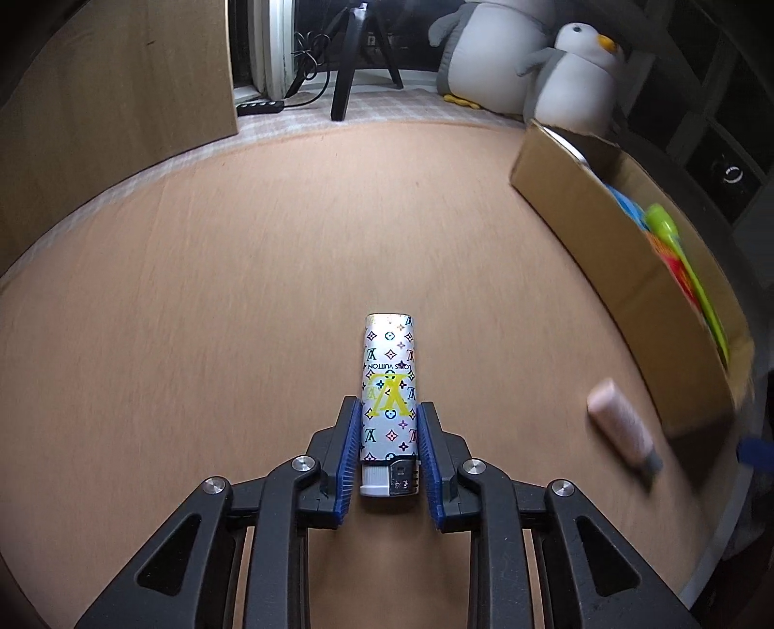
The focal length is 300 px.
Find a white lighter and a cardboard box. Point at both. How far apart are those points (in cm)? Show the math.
White lighter: at (389, 381), depth ≈ 12.3 cm
Cardboard box: at (604, 252), depth ≈ 16.1 cm
Gap in the image plane ≈ 16.6 cm
Depth gap = 16.1 - 12.3 = 3.8 cm
Distance = √(gap in the image plane² + depth gap²) = √(16.6² + 3.8²) = 17.0 cm
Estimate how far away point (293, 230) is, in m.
0.178
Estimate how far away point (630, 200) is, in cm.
23.5
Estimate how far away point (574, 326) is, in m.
0.165
